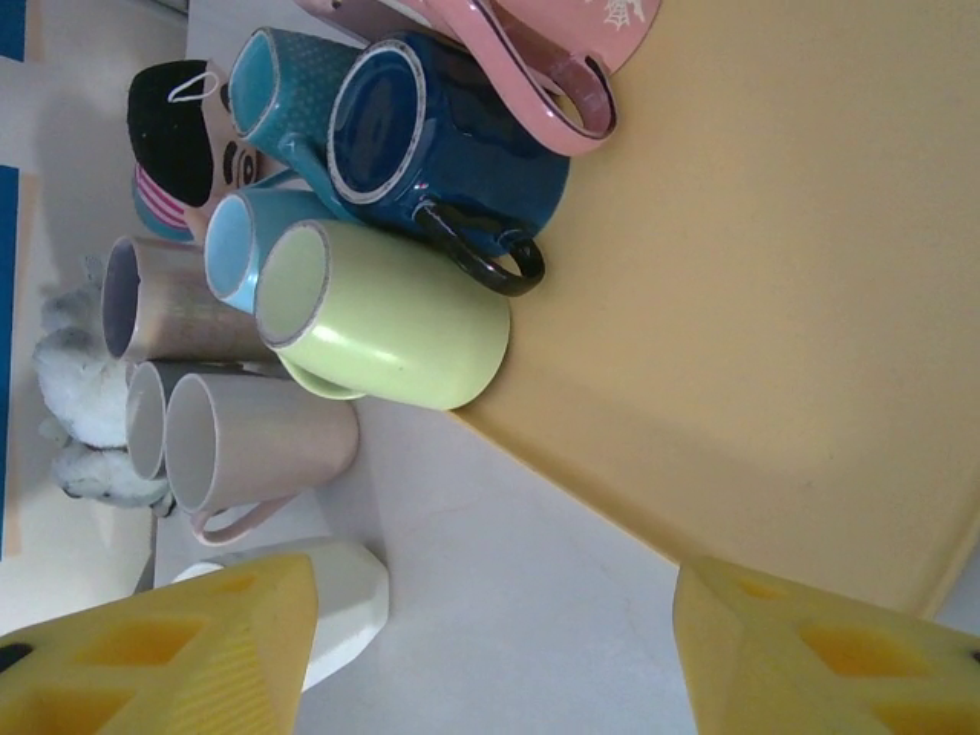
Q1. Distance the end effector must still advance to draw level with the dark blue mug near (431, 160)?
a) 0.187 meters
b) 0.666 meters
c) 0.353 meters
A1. a

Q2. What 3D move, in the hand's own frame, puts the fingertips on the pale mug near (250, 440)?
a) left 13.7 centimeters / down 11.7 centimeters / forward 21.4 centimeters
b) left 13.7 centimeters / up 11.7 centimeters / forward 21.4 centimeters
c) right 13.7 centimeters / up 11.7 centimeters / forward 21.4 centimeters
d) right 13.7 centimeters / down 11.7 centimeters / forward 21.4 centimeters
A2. a

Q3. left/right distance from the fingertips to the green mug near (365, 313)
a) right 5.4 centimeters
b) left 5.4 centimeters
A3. b

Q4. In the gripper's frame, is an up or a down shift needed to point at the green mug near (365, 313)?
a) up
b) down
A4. b

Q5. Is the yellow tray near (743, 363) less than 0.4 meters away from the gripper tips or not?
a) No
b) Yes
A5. b

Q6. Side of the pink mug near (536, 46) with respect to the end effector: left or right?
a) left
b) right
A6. b

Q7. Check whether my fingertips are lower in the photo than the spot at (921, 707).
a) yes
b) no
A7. b

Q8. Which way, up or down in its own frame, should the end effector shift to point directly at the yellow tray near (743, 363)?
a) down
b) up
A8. a

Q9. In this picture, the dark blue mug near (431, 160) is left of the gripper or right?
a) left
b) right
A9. a

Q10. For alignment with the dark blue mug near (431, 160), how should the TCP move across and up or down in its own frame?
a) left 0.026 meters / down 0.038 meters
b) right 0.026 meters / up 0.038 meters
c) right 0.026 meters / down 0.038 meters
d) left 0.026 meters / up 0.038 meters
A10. d

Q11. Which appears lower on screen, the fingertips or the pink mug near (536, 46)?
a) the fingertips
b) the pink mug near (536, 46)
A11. a

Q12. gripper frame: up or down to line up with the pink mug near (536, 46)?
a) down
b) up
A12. b

